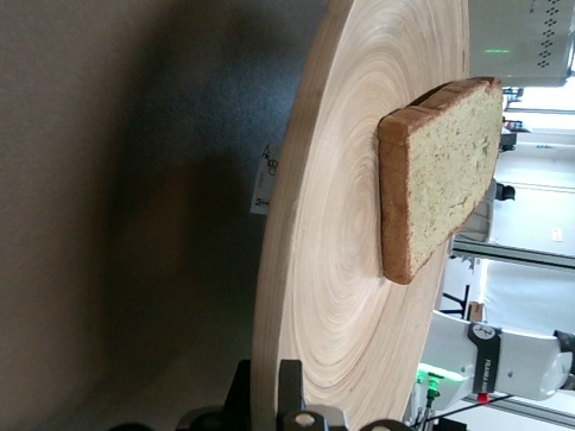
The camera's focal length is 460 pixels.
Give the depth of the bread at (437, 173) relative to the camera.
23.8cm
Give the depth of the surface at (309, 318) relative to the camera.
19.7cm
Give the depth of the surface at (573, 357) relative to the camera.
74.8cm
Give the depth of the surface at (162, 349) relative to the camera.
16.9cm
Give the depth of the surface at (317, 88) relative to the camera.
12.5cm
